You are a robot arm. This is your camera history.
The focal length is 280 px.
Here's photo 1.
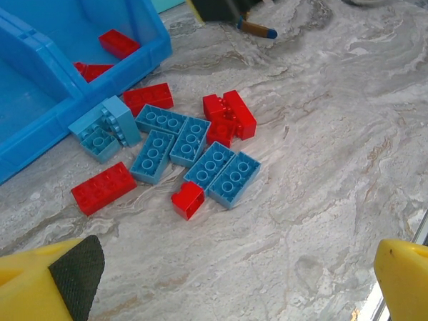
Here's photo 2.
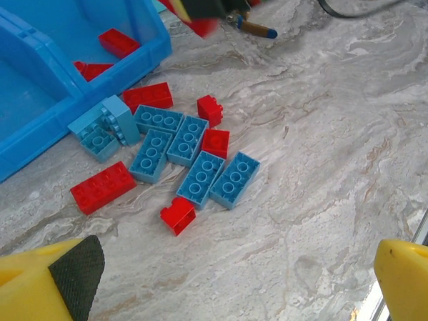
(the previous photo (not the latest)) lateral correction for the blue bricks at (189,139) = Left
